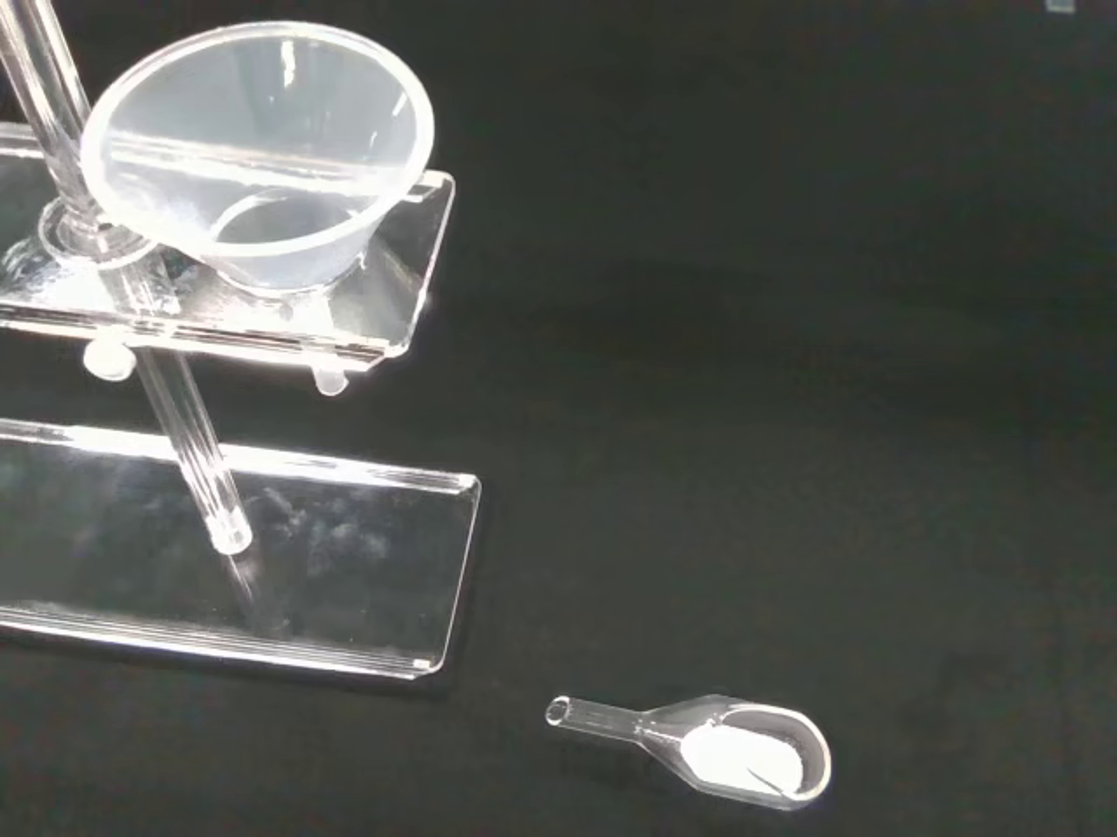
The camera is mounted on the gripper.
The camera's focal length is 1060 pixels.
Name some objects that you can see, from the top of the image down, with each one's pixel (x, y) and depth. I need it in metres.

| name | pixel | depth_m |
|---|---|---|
| clear plastic funnel | [271, 156] | 0.320 |
| clear acrylic stand | [180, 541] | 0.459 |
| clear glass scoop | [725, 747] | 0.401 |
| white powder | [726, 755] | 0.401 |

